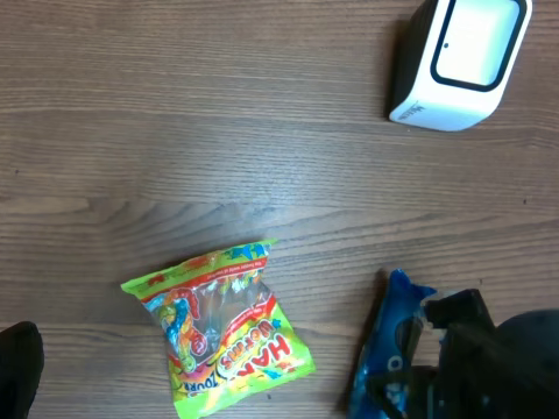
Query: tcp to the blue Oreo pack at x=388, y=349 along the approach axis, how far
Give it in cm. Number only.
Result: 20.2
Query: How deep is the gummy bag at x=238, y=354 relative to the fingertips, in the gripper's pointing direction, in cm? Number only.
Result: 18.4
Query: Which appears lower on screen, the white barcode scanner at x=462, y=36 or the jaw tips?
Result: the jaw tips
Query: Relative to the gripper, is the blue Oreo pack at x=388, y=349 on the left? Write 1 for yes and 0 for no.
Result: 0
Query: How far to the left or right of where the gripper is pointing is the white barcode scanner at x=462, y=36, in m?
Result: right: 0.206
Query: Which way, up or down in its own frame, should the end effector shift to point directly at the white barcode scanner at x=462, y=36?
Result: up
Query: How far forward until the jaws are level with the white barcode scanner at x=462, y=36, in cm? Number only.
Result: 30.4
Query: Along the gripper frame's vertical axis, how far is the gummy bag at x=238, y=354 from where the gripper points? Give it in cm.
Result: down: 20.0
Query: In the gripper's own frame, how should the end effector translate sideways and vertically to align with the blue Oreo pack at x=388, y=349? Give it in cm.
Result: right: 15.0, down: 21.3
